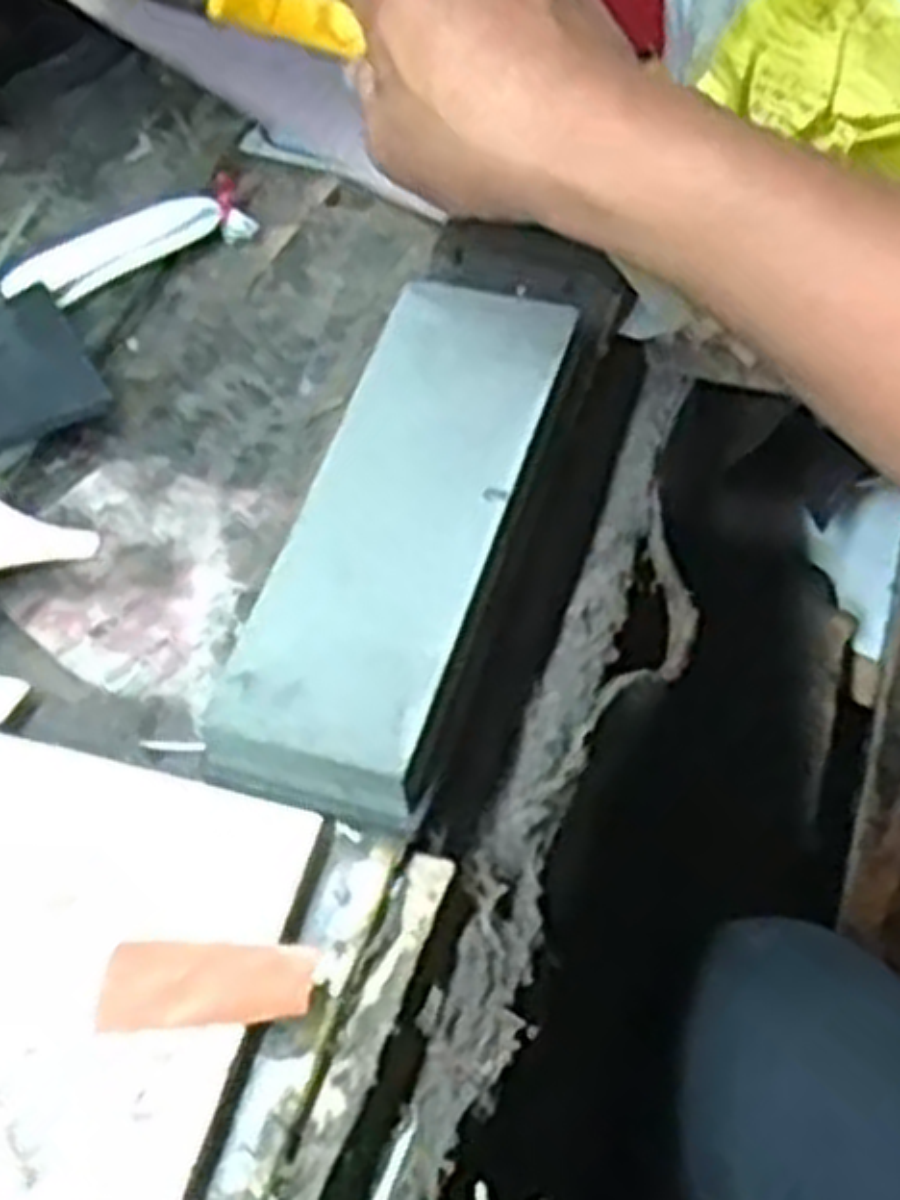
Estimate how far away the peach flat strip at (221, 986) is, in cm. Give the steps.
Edges: (100, 986), (316, 986)
True span ≈ 5.5 cm
Span in the image = 316 − 100 = 216 px
Focal length ≈ 1510 px
Depth = focal length × true span / span in the image = 1510 × 5.5 / 216 = 38.4 cm
